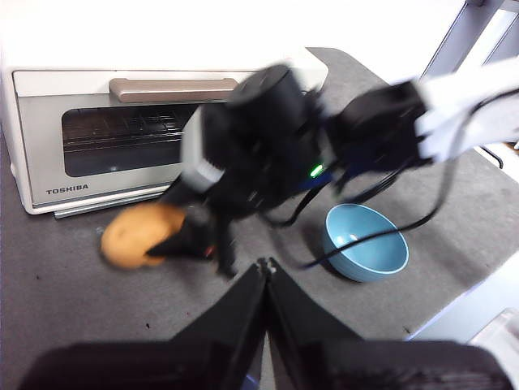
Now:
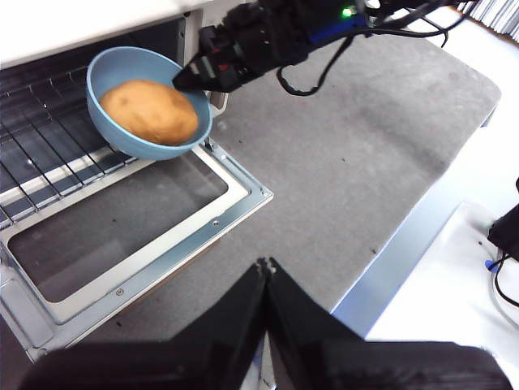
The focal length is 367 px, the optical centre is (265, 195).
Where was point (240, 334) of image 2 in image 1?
on the gripper
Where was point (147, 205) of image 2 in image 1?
hidden
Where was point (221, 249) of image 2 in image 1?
hidden
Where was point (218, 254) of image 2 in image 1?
hidden
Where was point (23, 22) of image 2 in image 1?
[156, 47]
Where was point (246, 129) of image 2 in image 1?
hidden
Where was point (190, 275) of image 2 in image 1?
hidden
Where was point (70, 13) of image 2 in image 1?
[193, 51]
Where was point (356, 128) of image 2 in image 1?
[404, 213]
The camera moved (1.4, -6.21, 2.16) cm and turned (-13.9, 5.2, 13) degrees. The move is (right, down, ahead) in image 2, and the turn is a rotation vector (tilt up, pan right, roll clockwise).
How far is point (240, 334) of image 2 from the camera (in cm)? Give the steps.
Match in image 1: it moves with the camera, so can't triangulate
Estimated depth ≈ 8.1 cm
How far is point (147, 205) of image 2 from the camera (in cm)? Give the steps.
Match in image 1: hidden, so can't triangulate
Estimated depth ≈ 46.2 cm
